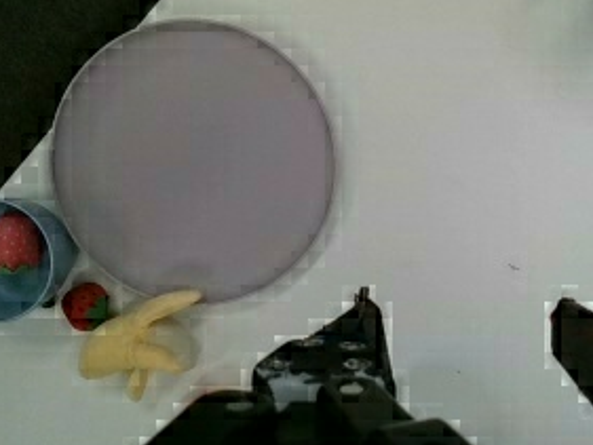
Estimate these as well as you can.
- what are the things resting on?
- a plain white surface
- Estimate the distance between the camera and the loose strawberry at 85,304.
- Approximately 545 mm.
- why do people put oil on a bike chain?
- it cuts down friction and helps keep the chain from rusting.
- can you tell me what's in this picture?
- a robot gripper is over a white surface with a big round plate, a yellow banana-like toy, and some strawberries, one of them in a blue container.
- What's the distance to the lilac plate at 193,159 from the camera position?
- Approximately 547 mm.
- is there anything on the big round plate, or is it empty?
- it looks empty, though the tip of something yellow reaches its edge.
